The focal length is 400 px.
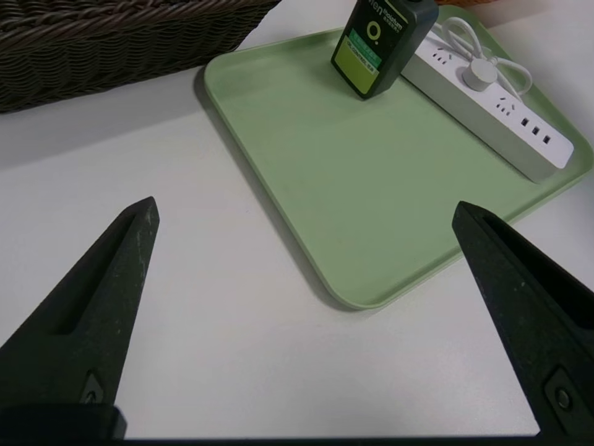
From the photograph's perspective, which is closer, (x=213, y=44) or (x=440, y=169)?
(x=213, y=44)

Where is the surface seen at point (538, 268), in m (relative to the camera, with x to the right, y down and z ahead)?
(0.056, 0.011, 0.095)

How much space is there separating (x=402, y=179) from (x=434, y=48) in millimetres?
158

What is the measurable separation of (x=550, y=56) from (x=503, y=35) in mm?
71

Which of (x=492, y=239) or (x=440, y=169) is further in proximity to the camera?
(x=440, y=169)

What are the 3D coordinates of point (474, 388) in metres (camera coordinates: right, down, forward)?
(0.136, 0.128, 0.313)

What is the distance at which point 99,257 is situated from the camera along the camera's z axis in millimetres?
91

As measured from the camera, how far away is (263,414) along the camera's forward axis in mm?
263

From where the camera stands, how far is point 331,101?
401 millimetres

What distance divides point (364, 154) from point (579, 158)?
27.3 centimetres

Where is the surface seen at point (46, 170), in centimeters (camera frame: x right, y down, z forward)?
(-19.1, -4.0, 29.2)

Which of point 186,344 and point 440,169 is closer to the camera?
point 186,344

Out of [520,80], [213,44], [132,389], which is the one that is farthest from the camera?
[520,80]

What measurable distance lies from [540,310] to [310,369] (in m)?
0.220

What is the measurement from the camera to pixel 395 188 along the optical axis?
1.235ft

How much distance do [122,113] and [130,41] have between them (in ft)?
0.216

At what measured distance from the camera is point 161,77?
0.362 meters

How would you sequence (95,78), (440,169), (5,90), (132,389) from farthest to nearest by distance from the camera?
(440,169), (95,78), (5,90), (132,389)

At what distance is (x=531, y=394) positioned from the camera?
3.58 inches

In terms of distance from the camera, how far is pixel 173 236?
0.298 metres

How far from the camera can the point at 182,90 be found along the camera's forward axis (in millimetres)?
361

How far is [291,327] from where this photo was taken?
0.294m
